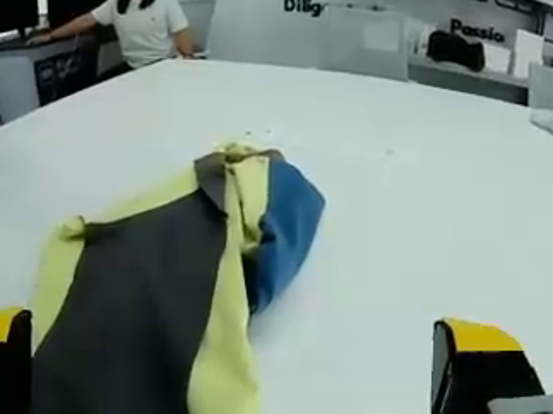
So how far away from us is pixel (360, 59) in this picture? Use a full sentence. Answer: In camera coordinates, pixel (360, 59) has a depth of 172.8 cm.
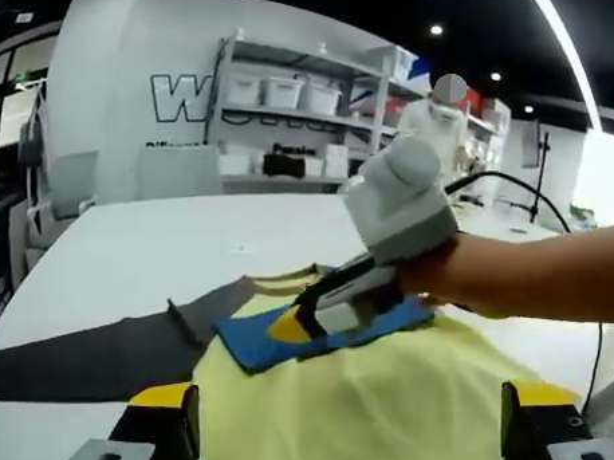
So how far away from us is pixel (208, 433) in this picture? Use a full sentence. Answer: In camera coordinates, pixel (208, 433) has a depth of 17.2 cm.
